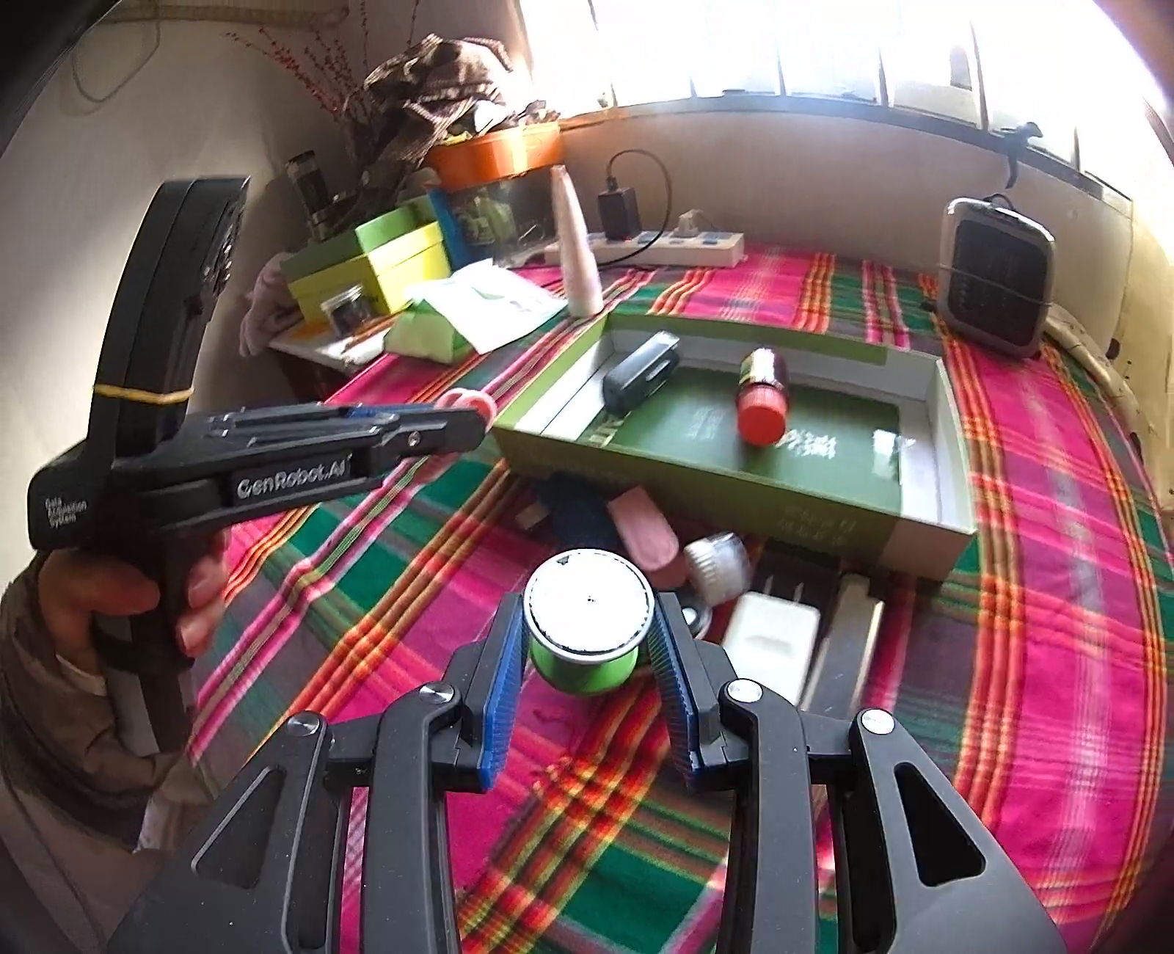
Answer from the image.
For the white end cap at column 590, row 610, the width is 1.2 inches.
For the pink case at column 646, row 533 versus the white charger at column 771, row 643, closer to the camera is the white charger.
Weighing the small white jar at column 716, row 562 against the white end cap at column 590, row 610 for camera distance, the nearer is the white end cap.
